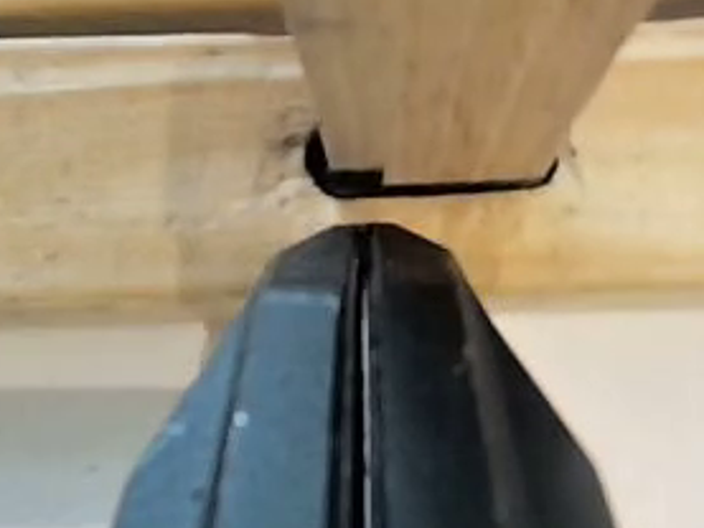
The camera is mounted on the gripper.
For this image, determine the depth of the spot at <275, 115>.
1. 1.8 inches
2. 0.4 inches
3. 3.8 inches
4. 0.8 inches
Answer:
3.
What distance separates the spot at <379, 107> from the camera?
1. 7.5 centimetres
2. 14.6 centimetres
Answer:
1.
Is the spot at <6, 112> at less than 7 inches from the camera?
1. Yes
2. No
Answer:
1.
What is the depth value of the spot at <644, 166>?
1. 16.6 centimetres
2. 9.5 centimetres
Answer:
2.
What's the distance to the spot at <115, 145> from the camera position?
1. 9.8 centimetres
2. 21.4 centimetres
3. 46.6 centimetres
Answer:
1.
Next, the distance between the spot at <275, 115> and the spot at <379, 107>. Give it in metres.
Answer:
0.026 metres
